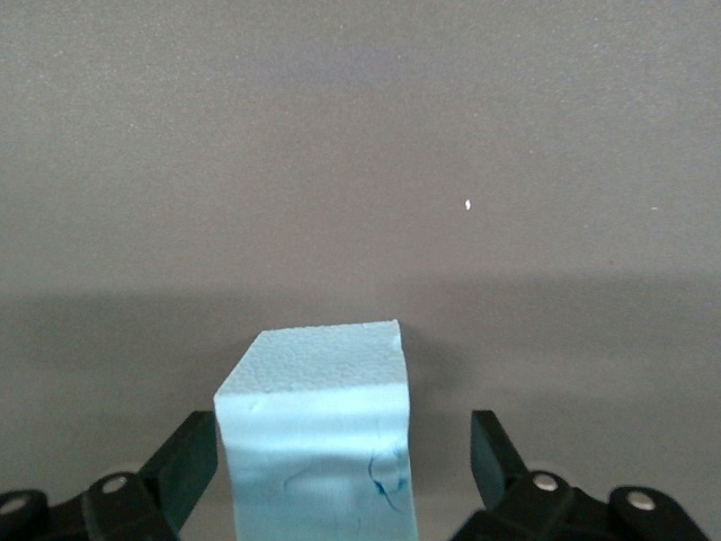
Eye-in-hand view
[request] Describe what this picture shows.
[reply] A pale blue foam-like block with a dark blue mark on its front sits between two black gripper fingers against a plain grey surface.
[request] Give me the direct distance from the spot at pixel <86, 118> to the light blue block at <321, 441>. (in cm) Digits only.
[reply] 14.7
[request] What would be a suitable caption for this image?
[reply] Pale blue block between black gripper fingers
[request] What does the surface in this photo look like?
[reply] A plain grey surface with tiny specks
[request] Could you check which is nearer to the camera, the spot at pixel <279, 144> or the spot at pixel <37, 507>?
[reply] spot at pixel <37, 507>
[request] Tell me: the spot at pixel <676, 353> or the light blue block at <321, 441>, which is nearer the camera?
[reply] light blue block at <321, 441>
